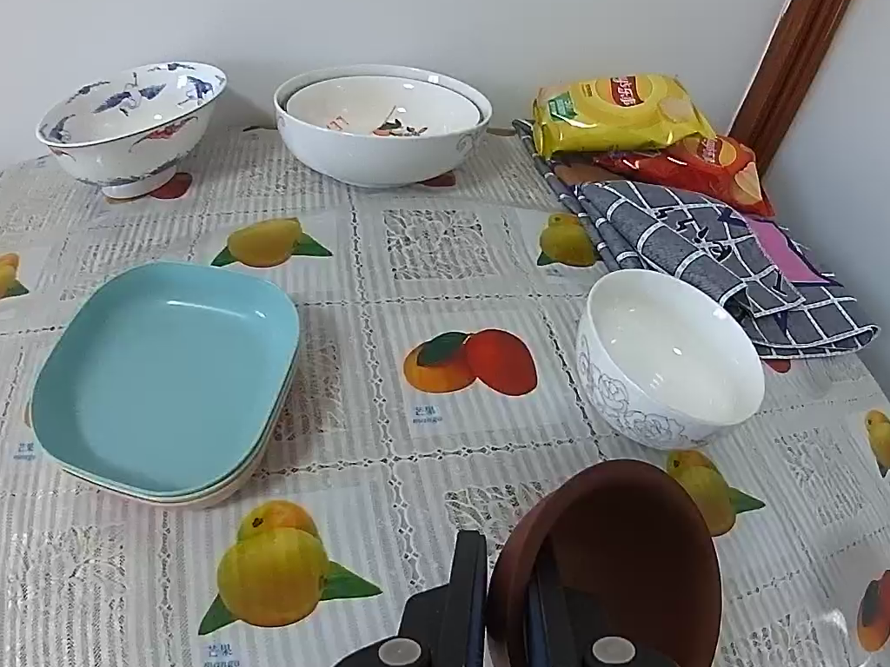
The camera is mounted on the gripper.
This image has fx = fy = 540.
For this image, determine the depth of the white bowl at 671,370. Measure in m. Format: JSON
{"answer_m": 0.343}
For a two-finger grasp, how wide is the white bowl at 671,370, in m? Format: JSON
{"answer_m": 0.118}
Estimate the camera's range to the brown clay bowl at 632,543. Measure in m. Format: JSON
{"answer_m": 0.133}
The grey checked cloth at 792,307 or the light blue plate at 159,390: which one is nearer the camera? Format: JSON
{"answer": "light blue plate"}
